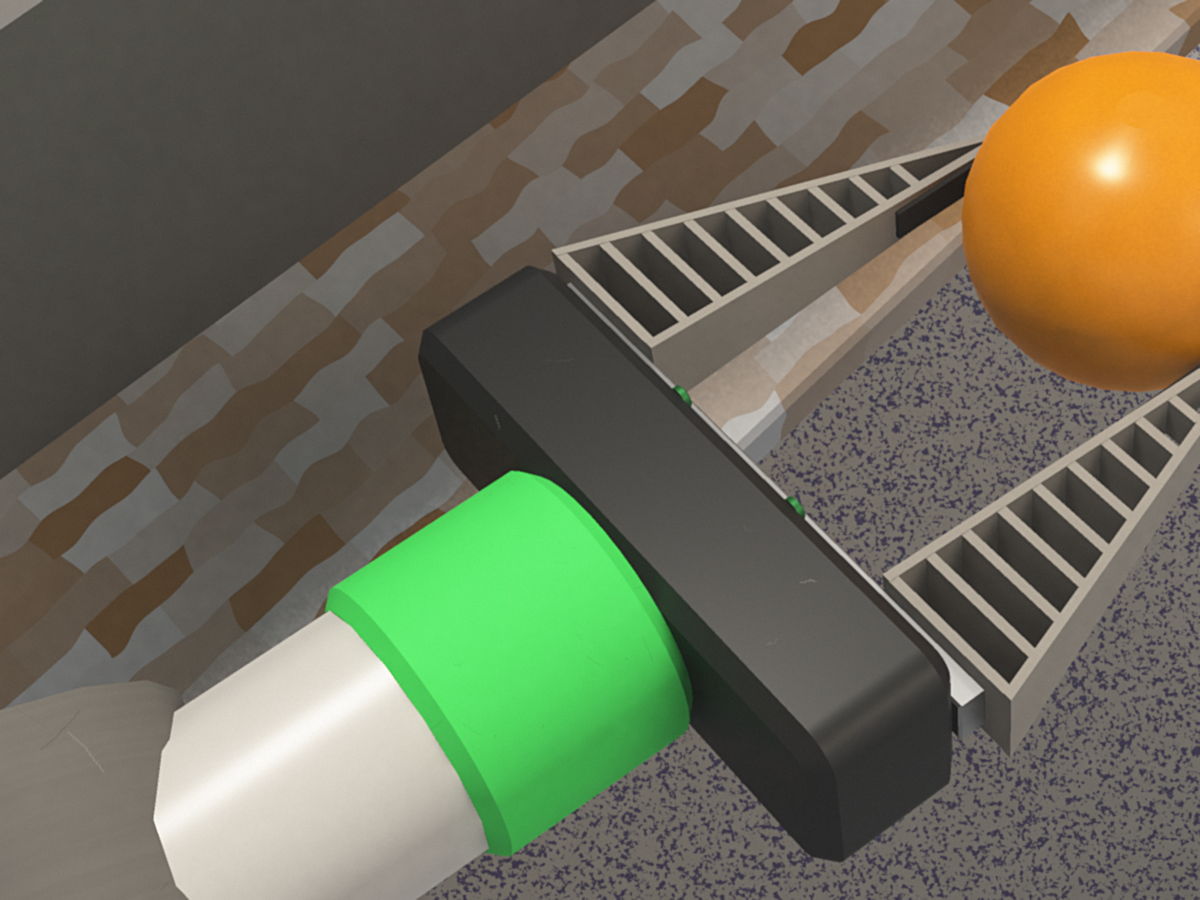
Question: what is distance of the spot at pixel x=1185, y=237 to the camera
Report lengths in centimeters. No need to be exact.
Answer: 45 cm.

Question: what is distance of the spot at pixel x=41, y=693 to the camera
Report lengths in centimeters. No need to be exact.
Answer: 56 cm.

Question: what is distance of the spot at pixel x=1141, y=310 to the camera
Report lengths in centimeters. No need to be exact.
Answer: 46 cm.

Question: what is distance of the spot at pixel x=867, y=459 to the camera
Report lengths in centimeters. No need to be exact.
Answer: 129 cm.

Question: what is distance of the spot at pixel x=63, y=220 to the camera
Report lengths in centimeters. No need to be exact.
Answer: 50 cm.

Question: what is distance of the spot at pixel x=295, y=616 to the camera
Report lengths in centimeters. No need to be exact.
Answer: 57 cm.

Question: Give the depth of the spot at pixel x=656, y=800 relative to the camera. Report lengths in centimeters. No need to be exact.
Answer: 123 cm.

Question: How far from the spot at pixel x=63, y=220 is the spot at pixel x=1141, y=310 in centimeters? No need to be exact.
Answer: 22 cm.

